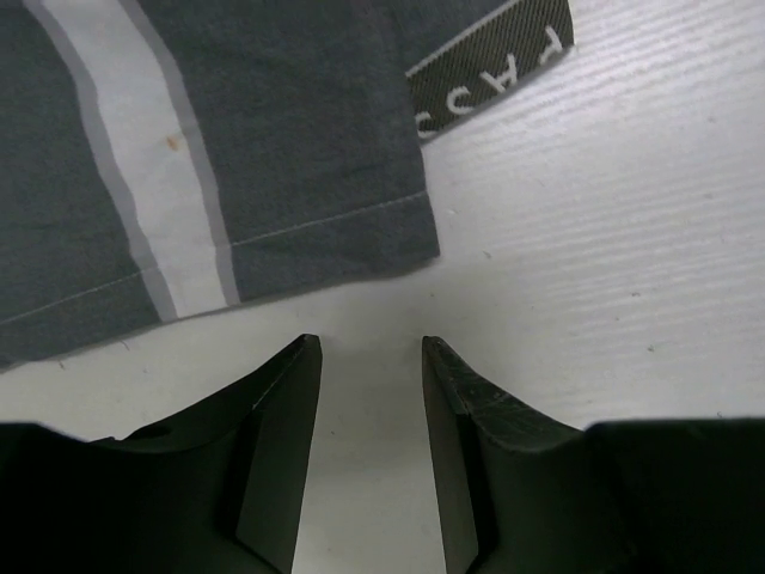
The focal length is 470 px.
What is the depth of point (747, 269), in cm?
12.5
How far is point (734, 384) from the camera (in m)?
0.130
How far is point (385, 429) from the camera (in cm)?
15.6
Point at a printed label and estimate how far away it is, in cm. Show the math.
Pixel: (524, 35)
Opposite edges: (467, 30), (507, 90)
Size in pixels = sqrt((507 - 467)^2 + (90 - 30)^2) = 72 px
Physical size: about 1.9 cm
Distance from the camera = focal length * physical size / size in pixels = 470 * 1.9 / 72 = 12.4 cm
